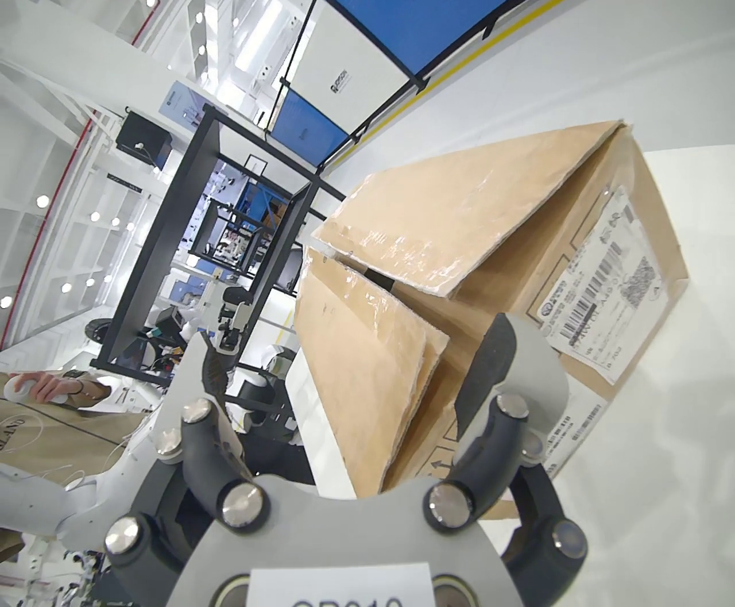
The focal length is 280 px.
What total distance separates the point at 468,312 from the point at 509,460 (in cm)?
10.0

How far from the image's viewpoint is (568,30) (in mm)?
1197

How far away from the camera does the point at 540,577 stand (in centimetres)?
5.4

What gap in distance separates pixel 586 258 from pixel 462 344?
0.253 feet

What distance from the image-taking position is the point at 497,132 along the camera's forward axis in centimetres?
139.7

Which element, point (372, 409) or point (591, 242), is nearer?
point (591, 242)

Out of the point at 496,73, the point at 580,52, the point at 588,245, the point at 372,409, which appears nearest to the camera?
the point at 588,245

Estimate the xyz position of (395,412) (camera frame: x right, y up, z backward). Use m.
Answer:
(0.022, -0.058, -0.148)

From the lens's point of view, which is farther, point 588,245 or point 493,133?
point 493,133

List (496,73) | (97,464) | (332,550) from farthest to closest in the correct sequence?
(496,73) → (97,464) → (332,550)

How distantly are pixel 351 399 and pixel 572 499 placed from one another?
0.183m

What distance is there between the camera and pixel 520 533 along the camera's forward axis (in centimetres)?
6.8

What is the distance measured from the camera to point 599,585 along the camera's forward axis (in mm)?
159

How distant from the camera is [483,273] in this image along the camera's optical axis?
0.507 feet

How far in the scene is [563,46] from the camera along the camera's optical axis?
1190 millimetres

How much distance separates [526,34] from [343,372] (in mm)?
2329

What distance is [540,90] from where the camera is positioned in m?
1.235

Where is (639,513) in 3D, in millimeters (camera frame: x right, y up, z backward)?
(186, -133, -158)

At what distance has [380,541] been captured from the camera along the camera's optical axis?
51 millimetres

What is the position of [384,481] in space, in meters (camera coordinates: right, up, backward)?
(0.018, -0.097, -0.151)

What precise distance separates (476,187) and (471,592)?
7.05 inches

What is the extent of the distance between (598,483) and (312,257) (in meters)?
0.353

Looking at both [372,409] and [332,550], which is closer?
[332,550]
